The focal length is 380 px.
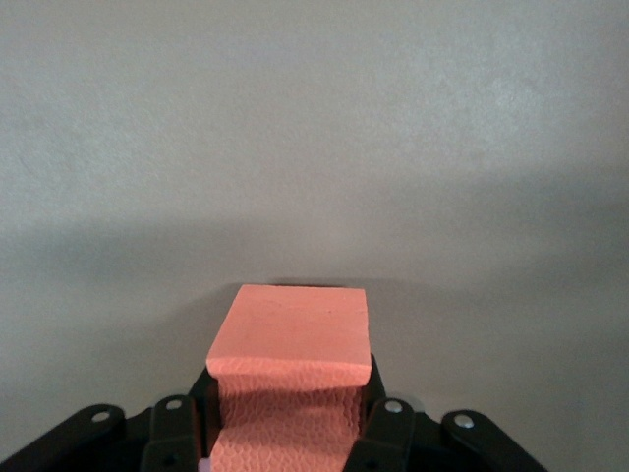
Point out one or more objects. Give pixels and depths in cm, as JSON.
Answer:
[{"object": "red block", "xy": [290, 339], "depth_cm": 14.2}]

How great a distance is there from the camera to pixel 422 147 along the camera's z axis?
0.194 metres

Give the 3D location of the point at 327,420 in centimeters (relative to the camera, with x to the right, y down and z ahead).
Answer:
(0.4, 6.4, 13.5)

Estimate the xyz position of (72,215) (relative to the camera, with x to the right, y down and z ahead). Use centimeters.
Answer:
(-12.7, -1.3, 19.6)

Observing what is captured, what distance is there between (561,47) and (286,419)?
0.213m

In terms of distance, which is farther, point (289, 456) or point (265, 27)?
point (265, 27)

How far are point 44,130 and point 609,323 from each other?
0.319m

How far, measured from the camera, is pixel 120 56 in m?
0.183

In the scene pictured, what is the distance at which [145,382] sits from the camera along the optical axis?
21.2 cm

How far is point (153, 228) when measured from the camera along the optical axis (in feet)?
0.649

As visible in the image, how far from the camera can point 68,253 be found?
0.199 m

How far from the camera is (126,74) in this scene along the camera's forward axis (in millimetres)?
185

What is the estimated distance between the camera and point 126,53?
0.183 meters

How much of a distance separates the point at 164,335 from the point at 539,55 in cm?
24.2

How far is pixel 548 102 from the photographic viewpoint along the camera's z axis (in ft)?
0.628

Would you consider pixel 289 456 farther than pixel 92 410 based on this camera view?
Yes

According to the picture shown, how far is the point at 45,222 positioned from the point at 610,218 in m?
0.299

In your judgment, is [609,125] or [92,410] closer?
[92,410]
